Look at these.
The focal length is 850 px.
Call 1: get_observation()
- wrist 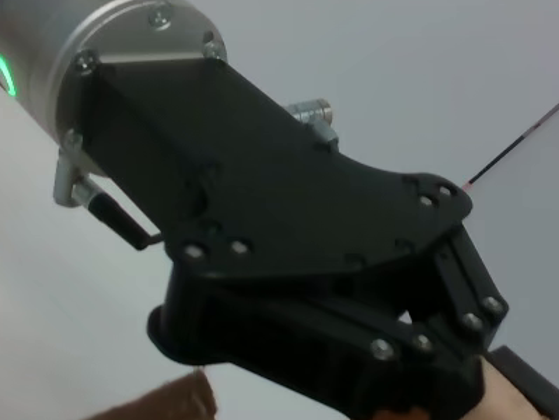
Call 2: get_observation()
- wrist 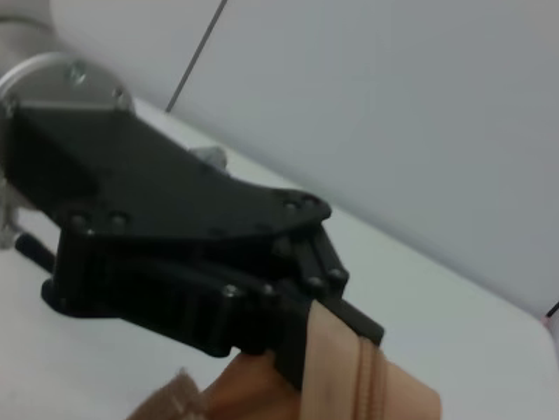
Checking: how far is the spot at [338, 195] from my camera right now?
76.3 cm
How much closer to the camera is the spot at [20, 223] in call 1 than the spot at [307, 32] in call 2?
17.2 cm
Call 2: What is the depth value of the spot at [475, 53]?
68.0 cm
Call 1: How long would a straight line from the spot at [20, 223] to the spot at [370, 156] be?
36.0 cm
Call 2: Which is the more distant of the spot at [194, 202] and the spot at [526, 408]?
The spot at [526, 408]
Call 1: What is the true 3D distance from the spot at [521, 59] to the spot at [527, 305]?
21.9 cm
